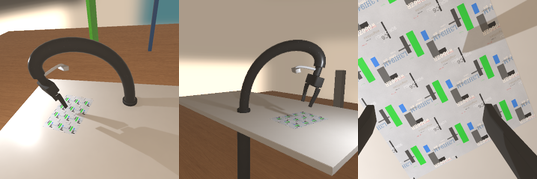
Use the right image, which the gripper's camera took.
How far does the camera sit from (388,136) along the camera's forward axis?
291 mm

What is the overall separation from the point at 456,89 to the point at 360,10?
0.157m

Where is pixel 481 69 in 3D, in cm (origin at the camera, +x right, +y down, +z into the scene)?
(4.7, -2.7, 29.0)

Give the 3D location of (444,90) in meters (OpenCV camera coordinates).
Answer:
(-0.005, 0.002, 0.288)

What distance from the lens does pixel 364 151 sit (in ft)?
0.955

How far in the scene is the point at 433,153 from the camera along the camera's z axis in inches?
12.23

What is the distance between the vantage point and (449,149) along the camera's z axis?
0.314m

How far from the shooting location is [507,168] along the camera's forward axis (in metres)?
0.341

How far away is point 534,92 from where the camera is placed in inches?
12.36

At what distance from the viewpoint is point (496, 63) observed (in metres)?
0.292

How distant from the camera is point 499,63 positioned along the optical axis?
0.959 ft

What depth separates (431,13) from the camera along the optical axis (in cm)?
26.0

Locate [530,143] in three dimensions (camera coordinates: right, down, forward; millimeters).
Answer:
(129, 85, 336)

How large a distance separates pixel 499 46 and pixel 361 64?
0.594 feet

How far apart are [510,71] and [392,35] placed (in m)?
0.167

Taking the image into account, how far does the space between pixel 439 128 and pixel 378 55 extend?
0.131 metres
